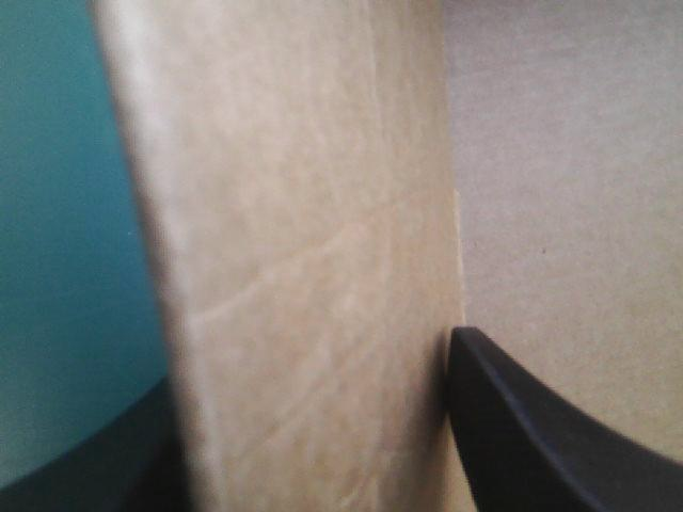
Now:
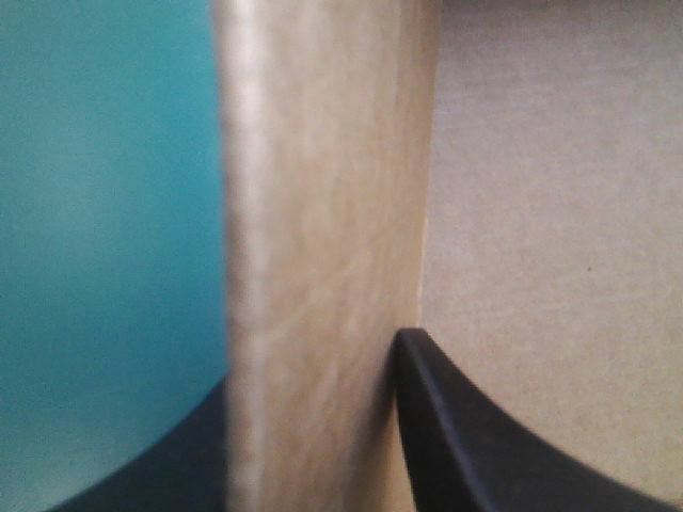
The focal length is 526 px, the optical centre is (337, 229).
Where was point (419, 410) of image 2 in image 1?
on the gripper
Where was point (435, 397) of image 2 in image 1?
on the gripper
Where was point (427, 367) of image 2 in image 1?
on the gripper
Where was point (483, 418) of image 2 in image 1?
on the gripper
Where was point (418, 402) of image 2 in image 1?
on the gripper
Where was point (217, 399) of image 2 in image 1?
on the gripper
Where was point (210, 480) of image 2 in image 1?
on the gripper
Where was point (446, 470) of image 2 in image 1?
on the gripper
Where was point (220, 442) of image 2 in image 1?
on the gripper
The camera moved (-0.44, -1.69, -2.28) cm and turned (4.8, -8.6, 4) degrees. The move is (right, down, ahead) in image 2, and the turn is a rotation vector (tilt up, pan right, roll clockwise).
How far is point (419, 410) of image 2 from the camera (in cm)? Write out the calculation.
In image 1: it moves with the camera, so can't triangulate
Depth by eye ≈ 9.4 cm
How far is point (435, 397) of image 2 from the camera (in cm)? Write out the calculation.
In image 1: it moves with the camera, so can't triangulate
Depth by eye ≈ 8.6 cm
